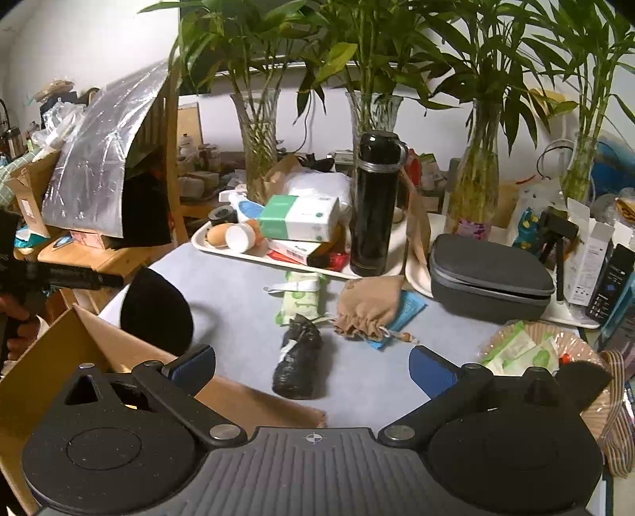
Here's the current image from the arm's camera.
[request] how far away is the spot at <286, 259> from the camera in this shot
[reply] The spot at <286, 259> sits about 550 mm away.
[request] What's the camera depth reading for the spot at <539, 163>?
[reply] About 760 mm.
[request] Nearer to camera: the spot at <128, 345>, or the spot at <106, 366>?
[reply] The spot at <128, 345> is in front.
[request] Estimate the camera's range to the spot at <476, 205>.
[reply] It's about 516 mm away.
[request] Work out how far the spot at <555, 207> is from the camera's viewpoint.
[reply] The spot at <555, 207> sits about 431 mm away.
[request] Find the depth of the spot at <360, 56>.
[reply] I'd estimate 398 mm.
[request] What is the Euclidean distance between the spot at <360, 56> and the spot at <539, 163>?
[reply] Somewhere around 792 mm.
